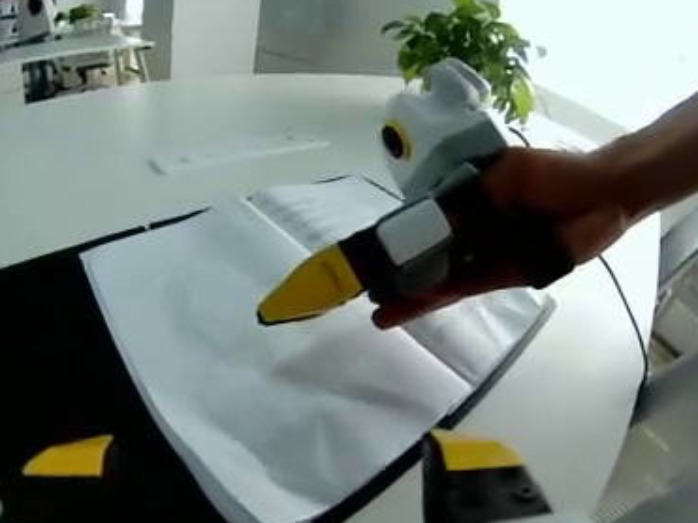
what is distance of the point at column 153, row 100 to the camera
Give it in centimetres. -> 74.5 cm or so.
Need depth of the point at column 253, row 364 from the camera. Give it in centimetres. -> Estimated at 25.4 cm.
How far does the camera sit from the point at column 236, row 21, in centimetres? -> The camera is 254.4 cm from the point at column 236, row 21.
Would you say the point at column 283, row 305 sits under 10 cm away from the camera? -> no
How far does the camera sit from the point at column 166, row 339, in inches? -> Depth: 10.0 in.
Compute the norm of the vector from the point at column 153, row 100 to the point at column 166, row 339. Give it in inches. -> That's roughly 27.8 in.
